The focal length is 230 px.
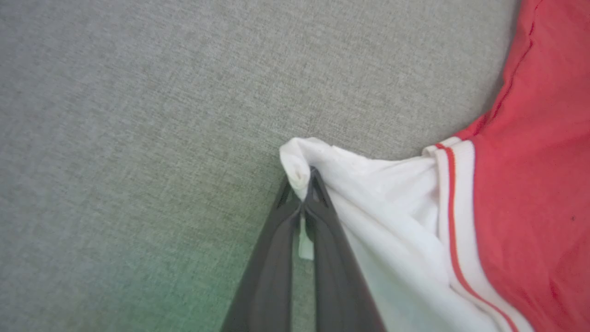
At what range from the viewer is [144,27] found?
107 mm

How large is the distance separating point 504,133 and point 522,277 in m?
0.08

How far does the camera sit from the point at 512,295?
104 mm

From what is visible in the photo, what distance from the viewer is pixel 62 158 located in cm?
9.1

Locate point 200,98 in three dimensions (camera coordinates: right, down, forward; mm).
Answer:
(-44, -27, 103)

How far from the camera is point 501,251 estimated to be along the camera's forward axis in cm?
10.8

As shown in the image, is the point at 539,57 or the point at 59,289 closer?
the point at 59,289

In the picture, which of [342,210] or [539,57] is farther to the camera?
[539,57]

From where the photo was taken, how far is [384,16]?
12.9 centimetres

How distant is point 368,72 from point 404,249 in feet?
0.29

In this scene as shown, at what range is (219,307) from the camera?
0.295 feet

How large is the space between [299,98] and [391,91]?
0.164ft

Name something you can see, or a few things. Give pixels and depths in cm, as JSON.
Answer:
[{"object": "white sleeve", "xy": [378, 194], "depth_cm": 10.1}]

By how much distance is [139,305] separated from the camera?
0.284 ft

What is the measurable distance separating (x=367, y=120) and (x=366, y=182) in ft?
0.11

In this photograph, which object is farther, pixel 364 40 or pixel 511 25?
pixel 511 25

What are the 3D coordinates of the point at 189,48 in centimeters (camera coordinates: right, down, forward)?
(-5.1, -5.3, 10.8)

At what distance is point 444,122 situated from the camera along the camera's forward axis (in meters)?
0.12
